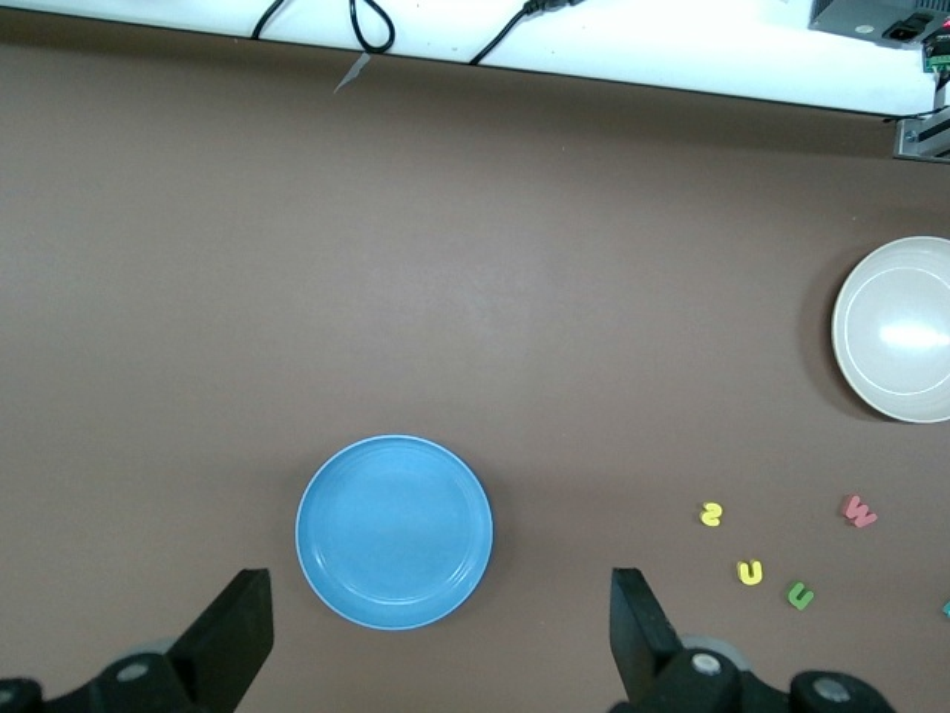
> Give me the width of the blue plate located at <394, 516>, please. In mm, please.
199 mm
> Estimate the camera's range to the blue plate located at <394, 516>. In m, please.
0.599 m
